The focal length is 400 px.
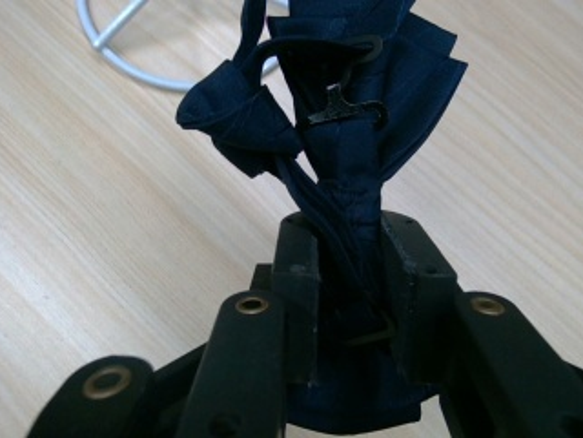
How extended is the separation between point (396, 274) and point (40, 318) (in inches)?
7.07

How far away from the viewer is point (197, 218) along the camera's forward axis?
21.0cm

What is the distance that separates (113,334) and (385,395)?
14.9cm

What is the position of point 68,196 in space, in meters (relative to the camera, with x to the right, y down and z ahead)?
(-0.114, -0.012, 0.207)

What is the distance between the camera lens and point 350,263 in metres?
0.091

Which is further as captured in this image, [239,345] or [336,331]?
[336,331]

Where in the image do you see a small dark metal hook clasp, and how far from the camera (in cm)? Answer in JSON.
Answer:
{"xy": [345, 108], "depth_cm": 9.0}

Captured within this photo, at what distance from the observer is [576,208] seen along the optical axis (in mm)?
231

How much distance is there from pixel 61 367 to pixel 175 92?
15.2 cm

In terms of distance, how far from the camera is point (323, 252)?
94mm

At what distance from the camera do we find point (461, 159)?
0.765ft

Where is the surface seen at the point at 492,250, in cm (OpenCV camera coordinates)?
(11.5, 1.8, 21.9)

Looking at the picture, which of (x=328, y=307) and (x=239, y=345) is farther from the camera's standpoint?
(x=328, y=307)

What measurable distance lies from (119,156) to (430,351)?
0.192 meters

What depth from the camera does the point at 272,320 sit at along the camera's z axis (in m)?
0.067

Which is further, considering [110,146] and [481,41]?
[481,41]

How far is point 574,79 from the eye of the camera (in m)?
0.258

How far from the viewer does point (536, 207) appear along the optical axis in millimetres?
229
